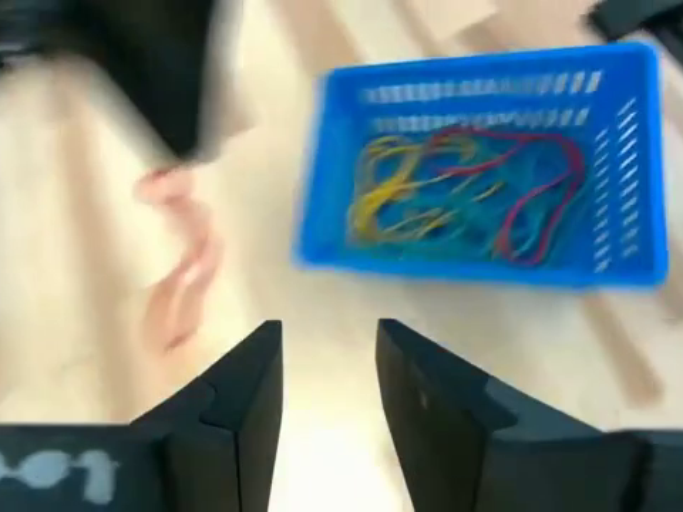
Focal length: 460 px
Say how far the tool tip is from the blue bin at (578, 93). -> 204 millimetres.
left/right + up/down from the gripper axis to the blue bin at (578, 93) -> 132 millimetres right / 56 millimetres up.
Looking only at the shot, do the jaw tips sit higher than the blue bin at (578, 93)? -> No.
